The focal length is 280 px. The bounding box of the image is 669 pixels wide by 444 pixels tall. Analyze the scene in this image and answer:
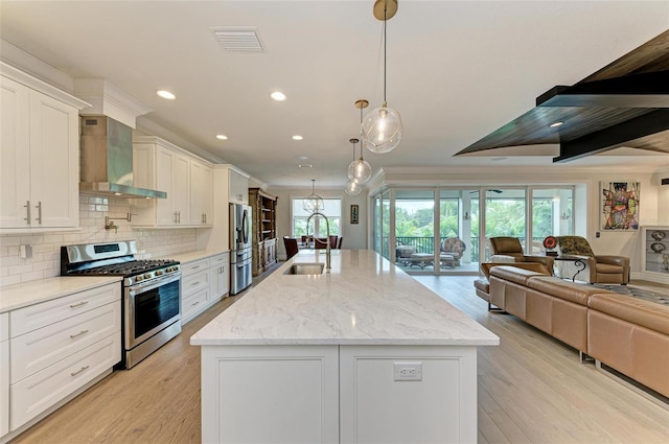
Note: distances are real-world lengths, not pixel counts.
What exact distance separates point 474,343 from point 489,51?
2.03 meters

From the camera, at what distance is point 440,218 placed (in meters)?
6.98

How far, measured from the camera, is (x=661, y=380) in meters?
1.91

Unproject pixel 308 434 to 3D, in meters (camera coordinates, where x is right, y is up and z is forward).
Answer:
(-0.11, -0.91, 1.20)

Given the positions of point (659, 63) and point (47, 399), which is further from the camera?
point (659, 63)

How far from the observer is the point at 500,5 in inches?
62.9

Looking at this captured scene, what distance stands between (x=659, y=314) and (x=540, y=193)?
568cm

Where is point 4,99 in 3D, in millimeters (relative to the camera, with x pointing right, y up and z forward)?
(-2129, 789, 1801)

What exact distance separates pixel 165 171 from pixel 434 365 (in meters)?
3.68

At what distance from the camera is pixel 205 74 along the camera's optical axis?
2357mm

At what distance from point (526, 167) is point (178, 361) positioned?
7.43 meters

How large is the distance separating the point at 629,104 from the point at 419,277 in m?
4.91

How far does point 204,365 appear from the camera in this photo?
3.93ft

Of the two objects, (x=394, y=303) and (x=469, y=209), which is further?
(x=469, y=209)

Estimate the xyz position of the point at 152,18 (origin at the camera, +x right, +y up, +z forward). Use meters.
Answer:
(-1.12, 1.25, 1.72)

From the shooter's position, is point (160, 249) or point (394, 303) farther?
point (160, 249)

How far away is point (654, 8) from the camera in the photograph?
1.61 meters

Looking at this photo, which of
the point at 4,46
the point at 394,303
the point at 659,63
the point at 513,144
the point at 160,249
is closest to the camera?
the point at 394,303

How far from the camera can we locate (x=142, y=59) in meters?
2.14

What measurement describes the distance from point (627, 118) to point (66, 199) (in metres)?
6.30

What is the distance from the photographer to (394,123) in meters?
1.87

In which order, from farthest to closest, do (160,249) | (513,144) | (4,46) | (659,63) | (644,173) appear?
(644,173), (513,144), (160,249), (659,63), (4,46)

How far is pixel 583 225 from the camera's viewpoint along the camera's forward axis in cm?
641
